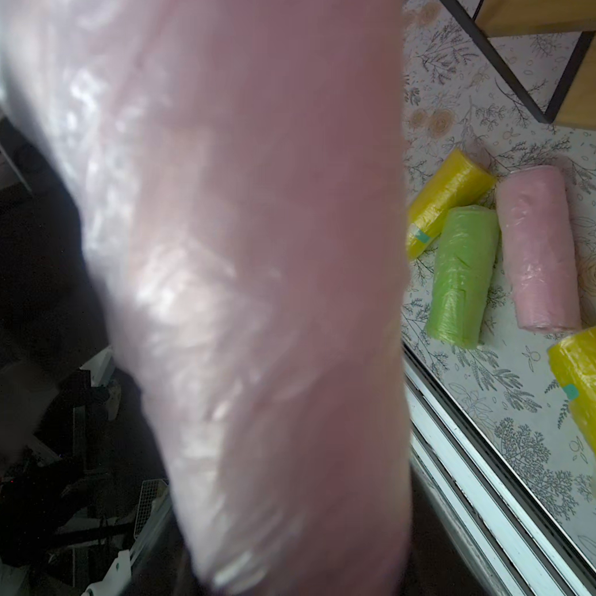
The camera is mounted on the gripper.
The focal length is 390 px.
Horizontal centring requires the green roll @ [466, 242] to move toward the left.
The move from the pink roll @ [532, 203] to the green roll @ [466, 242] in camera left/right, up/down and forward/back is 0.045 m left, 0.033 m down and 0.039 m forward.
